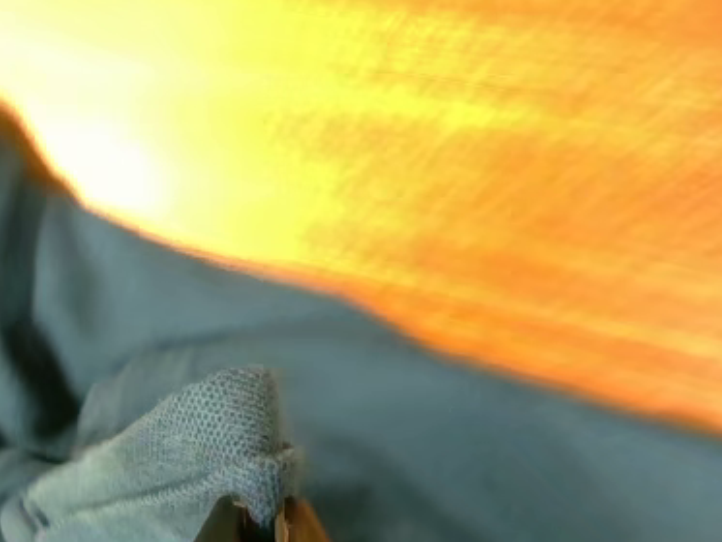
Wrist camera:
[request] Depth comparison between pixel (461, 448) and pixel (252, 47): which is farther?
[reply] pixel (252, 47)
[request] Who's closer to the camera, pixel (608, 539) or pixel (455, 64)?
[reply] pixel (608, 539)
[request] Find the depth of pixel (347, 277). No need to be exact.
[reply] ~0.23m
